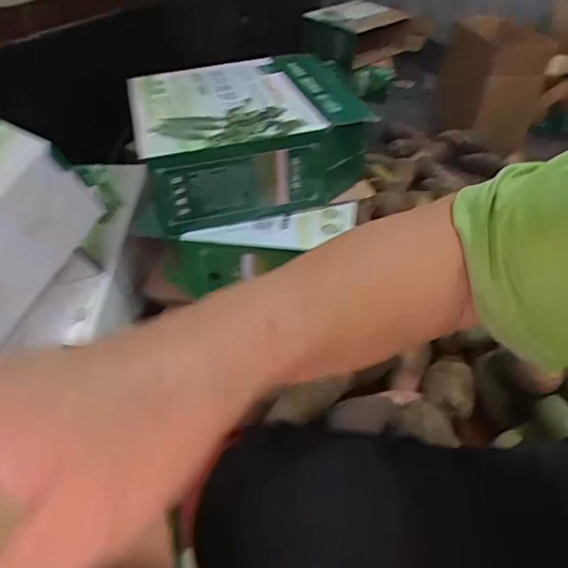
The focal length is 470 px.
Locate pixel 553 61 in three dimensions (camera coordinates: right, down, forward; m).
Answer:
(0.858, -0.708, 1.489)

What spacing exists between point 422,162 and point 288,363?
4.472 ft

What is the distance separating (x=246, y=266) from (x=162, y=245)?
137 millimetres

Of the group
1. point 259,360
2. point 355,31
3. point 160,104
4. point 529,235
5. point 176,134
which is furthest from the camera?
point 355,31

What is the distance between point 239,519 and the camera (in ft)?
0.852

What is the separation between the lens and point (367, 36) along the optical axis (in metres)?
1.821

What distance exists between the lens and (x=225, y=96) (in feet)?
2.615

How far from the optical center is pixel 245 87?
2.681 ft

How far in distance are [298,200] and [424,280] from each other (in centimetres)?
52.8

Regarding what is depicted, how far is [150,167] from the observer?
0.659 meters

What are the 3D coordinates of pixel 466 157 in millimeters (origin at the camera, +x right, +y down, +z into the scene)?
(589, -407, 1509)

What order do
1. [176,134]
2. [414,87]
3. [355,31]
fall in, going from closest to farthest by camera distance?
[176,134] < [355,31] < [414,87]

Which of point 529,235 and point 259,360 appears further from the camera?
point 529,235

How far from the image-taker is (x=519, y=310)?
0.231 metres

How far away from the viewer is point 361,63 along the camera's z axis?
203.1 centimetres

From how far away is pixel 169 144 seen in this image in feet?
2.218

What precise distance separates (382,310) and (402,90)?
2061 millimetres

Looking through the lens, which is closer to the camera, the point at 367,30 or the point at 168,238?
the point at 168,238

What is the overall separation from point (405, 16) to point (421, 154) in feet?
2.715

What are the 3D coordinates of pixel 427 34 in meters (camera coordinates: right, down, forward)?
(0.631, -1.094, 2.055)

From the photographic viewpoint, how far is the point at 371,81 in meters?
1.897

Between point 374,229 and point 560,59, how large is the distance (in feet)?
5.364
